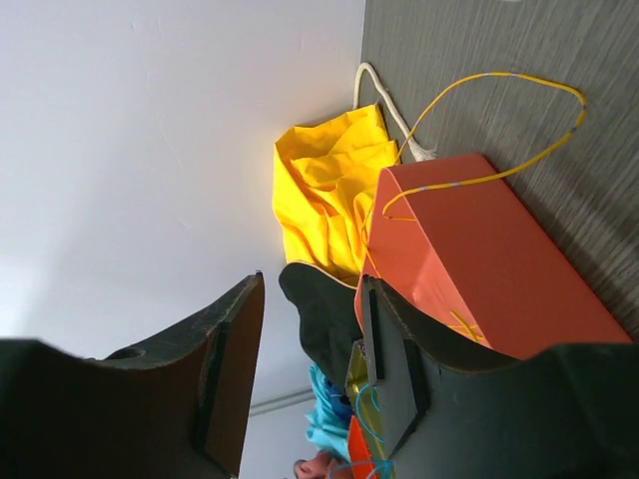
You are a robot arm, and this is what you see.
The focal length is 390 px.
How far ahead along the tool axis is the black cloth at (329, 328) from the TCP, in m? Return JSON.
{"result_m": 0.147}

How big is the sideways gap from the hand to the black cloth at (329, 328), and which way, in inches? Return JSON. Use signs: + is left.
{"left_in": -0.5}

